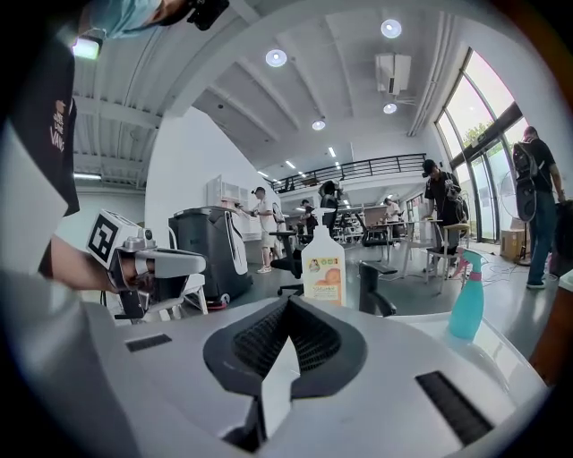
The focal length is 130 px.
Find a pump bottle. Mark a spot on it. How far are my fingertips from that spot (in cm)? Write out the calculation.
Where the fingertips would meet: at (280, 293), depth ≈ 10.7 cm
Pump bottle: at (323, 267), depth ≈ 28.8 cm
Forward = object depth − fingertip depth = 28.8 − 10.7 = 18.1 cm
Right of the fingertips ≈ 8.4 cm
Down from the fingertips ≈ 2.9 cm
Distance = √(forward² + right² + down²) = √(18.1² + 8.4² + 2.9²) = 20.2 cm
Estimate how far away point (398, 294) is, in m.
1.105
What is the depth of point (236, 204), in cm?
289.0
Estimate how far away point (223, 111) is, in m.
4.226
